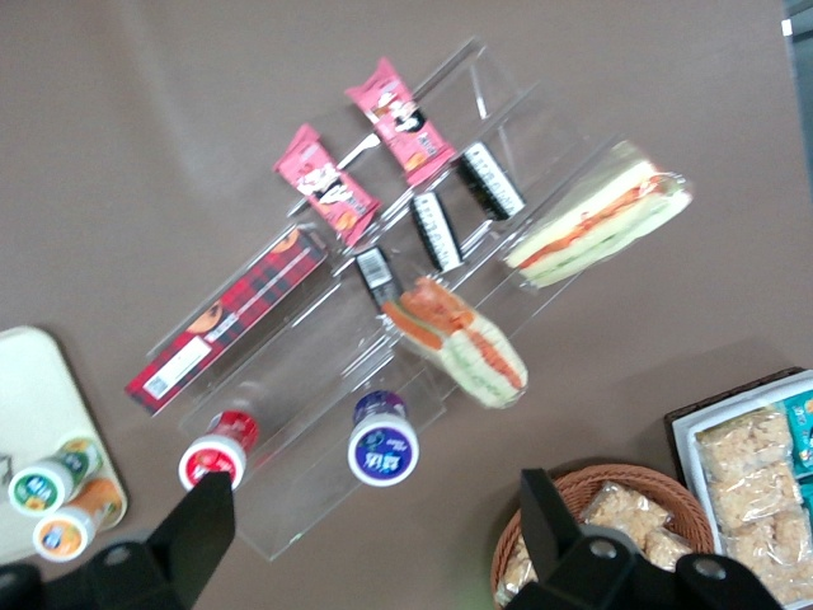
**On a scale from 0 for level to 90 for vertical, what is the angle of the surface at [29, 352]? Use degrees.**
roughly 0 degrees

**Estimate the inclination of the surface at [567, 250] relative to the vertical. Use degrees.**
roughly 42 degrees

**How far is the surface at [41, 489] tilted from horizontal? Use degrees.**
roughly 3 degrees

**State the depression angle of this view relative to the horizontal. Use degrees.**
roughly 81 degrees

